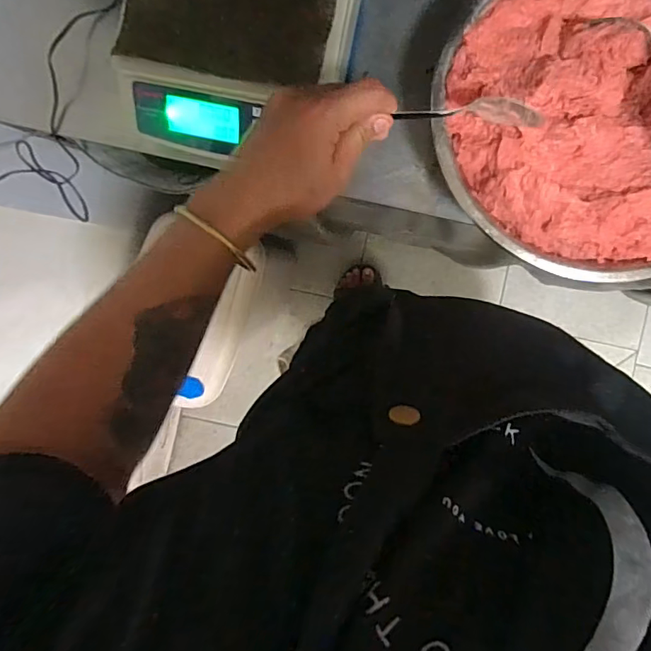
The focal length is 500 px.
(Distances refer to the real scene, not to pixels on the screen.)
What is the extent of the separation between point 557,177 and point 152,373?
34.4 centimetres

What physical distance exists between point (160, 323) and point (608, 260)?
35.4cm

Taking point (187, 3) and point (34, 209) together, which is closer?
point (187, 3)

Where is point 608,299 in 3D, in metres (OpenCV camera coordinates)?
(0.757, -0.069, 1.206)

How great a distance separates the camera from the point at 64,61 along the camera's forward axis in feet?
1.828

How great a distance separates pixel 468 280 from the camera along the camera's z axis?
1307 millimetres

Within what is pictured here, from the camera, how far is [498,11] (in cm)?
37.7

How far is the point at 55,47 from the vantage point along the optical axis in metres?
0.544

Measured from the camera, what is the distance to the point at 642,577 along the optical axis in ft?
0.597

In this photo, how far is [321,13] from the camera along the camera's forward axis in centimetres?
44.6

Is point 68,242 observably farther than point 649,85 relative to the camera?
Yes

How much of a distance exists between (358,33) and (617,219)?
0.334 metres

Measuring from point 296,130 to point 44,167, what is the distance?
1.373ft

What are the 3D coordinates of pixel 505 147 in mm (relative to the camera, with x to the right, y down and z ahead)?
(148, -147, 371)

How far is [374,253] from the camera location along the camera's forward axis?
1.321 m

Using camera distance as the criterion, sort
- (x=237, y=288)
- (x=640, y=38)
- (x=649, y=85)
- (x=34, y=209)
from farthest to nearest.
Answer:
1. (x=237, y=288)
2. (x=34, y=209)
3. (x=649, y=85)
4. (x=640, y=38)

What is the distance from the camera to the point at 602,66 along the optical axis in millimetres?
346

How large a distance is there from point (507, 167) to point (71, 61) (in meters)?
0.485

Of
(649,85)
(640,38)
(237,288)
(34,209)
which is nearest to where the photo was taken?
(640,38)

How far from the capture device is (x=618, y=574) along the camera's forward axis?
0.183m

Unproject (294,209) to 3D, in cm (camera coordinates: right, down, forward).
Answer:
(-1.9, -8.4, 34.9)

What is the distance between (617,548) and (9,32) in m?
0.792

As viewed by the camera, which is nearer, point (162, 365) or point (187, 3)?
point (162, 365)
